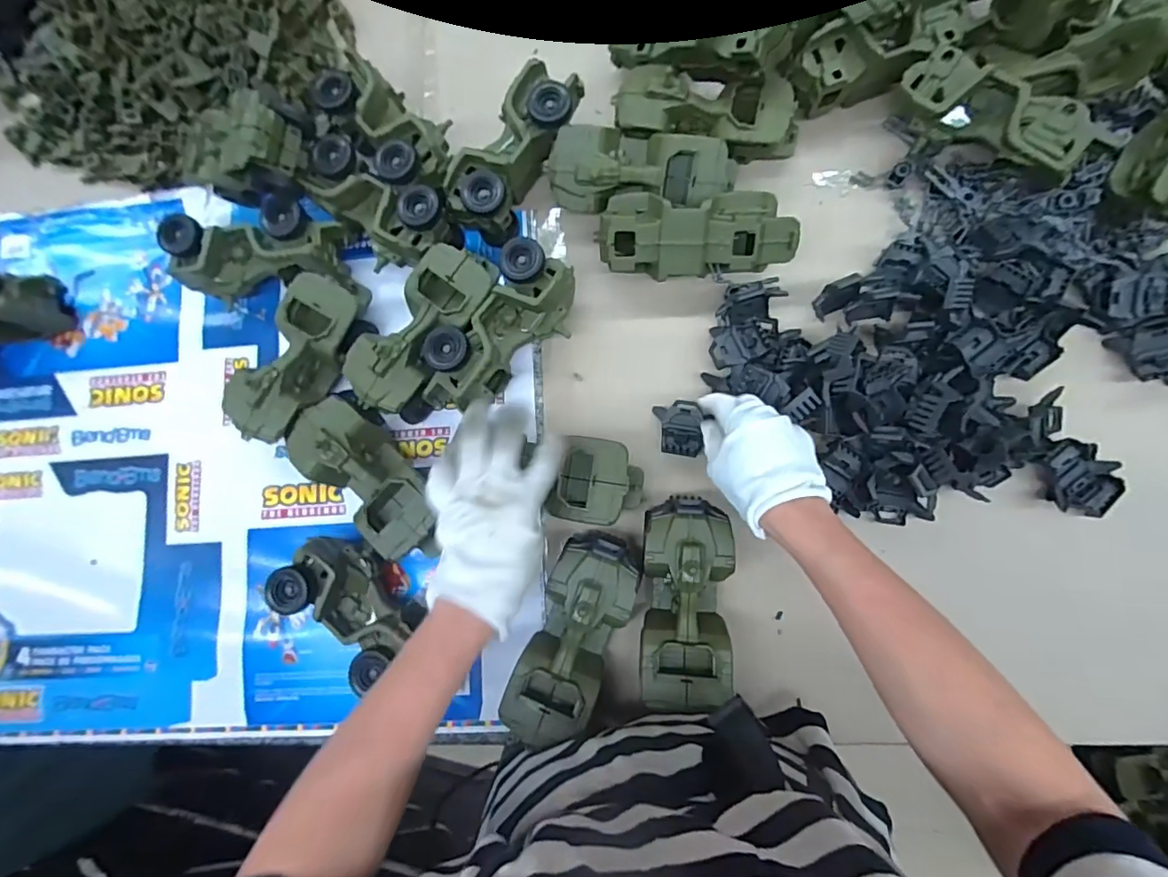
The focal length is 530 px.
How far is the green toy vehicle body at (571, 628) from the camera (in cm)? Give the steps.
Edge pixels: (613, 533), (531, 748)
True size ≈ 21.6 cm
Size in pixels = √((613 - 531)² + (748 - 533)²) = 230 px
Depth = focal length · true size / size in pixels = 530 · 21.6 / 230 = 49.8 cm
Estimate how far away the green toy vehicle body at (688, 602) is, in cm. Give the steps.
Edge pixels: (688, 495), (686, 712)
True size ≈ 20.2 cm
Size in pixels = √((688 - 686)² + (712 - 495)²) = 217 px
Depth = focal length · true size / size in pixels = 530 · 20.2 / 217 = 49.3 cm
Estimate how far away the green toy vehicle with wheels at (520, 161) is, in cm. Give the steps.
Edge pixels: (544, 63), (464, 226)
True size ≈ 19.4 cm
Size in pixels = √((544 - 464)² + (226 - 63)²) = 182 px
Depth = focal length · true size / size in pixels = 530 · 19.4 / 182 = 56.5 cm
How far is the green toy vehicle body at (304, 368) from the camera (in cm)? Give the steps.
Edge pixels: (344, 286), (248, 439)
True size ≈ 18.3 cm
Size in pixels = √((344 - 248)² + (439 - 286)²) = 181 px
Depth = focal length · true size / size in pixels = 530 · 18.3 / 181 = 53.6 cm
